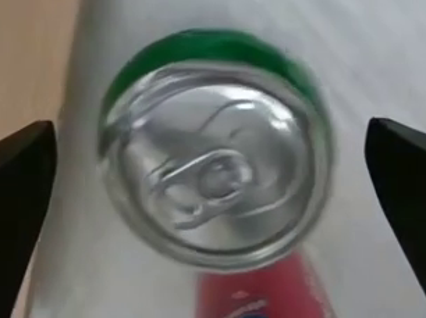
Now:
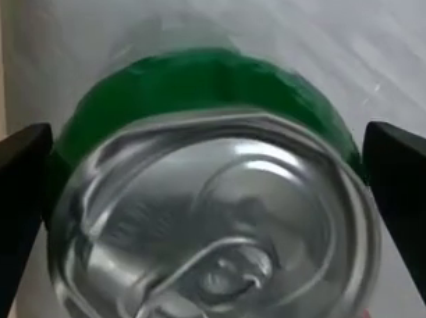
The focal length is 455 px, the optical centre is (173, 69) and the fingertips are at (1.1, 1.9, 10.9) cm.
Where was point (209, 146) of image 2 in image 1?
[222, 88]
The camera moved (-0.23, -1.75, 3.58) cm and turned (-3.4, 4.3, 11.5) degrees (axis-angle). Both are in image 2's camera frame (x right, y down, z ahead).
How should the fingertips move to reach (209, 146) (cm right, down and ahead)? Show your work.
In image 1: (222, 88)
Lens distortion: small
With the camera's turn undone = (222, 88) rotated by (3.4, -4.3, -11.5) degrees = (188, 54)
Parallax in y = 54 − 146 = -92 px
Pixels from centre = 54 − 69 = -15 px
Depth = (focal length × move down − pixels from centre × move ahead) / parallax = (455 × (-1.75) − (-15) × 3.58) / (-92) = (-796.25 − (-53.7)) / (-92) = -742.55 / (-92) = 8.1 cm
Right of the camera = (x − centre x) × depth / focal length = (209 − 173) × 8.1 / 455 = 0.6 cm
Down from the camera = (y − centre y) × depth / focal length = (146 − 69) × 8.1 / 455 = 1.4 cm
From the fingertips = (right, down, depth) − fingertips = (0.6, 1.4, 8.1) − (1.1, 1.9, 10.9) = (-0.5, -0.5, -2.8) cm
If I closed now, would that point be between the fingertips? maybe
